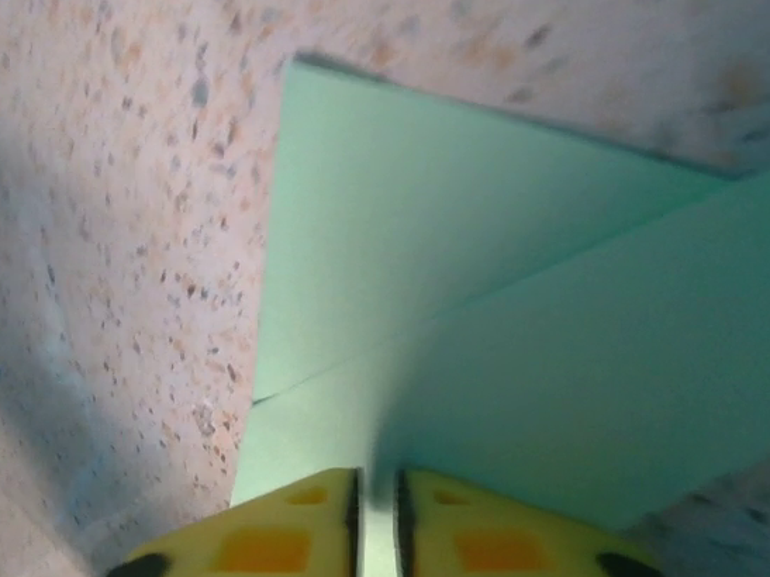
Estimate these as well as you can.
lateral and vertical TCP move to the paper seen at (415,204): Right by 0.4cm and up by 5.0cm
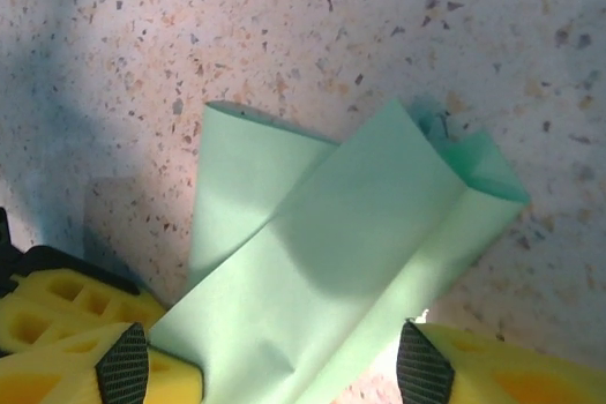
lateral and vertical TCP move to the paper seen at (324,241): Right by 1.2cm and up by 1.2cm
